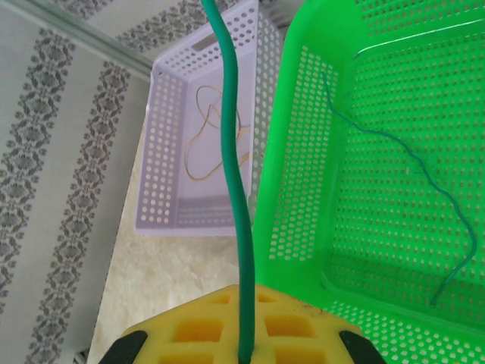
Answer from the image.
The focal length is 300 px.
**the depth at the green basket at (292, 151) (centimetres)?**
33.3 centimetres

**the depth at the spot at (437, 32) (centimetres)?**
32.0 centimetres

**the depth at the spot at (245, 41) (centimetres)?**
49.7 centimetres

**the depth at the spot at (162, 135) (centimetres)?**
56.4 centimetres

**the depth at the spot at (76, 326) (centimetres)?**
71.1 centimetres

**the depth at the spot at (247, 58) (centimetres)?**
51.7 centimetres

